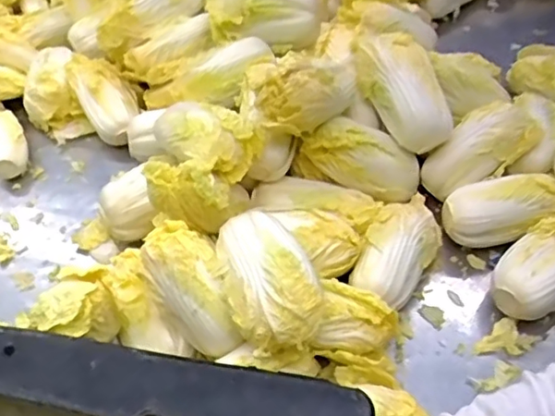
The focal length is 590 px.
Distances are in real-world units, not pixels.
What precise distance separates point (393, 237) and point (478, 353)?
14.7 centimetres

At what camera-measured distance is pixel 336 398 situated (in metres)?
0.409

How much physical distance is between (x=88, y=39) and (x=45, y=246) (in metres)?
0.309

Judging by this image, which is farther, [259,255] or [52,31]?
[52,31]

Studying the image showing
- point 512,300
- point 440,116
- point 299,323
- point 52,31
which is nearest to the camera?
point 299,323

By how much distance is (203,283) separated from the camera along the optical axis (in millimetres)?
544

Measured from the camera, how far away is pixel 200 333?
0.544 metres

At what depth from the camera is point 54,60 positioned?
83.6 cm

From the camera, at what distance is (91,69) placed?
0.806m

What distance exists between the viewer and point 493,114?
0.653m

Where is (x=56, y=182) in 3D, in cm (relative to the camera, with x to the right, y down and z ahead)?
(-29.2, -3.3, 78.3)

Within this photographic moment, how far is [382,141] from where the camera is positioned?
26.11 inches

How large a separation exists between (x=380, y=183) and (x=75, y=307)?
0.357 m

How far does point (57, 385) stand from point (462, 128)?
0.486m

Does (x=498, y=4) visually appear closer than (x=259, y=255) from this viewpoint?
No

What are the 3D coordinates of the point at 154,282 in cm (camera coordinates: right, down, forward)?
(-11.4, 6.9, 54.6)

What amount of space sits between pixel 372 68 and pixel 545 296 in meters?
0.303

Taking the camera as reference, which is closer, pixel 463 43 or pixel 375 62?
pixel 375 62

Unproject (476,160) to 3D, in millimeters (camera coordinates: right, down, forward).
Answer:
(221, -53, 658)

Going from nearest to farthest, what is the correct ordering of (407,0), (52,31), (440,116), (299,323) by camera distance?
(299,323), (440,116), (407,0), (52,31)

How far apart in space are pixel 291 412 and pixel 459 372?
24.9cm

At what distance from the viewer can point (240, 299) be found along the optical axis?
20.59 inches

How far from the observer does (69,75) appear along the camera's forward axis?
31.87 inches
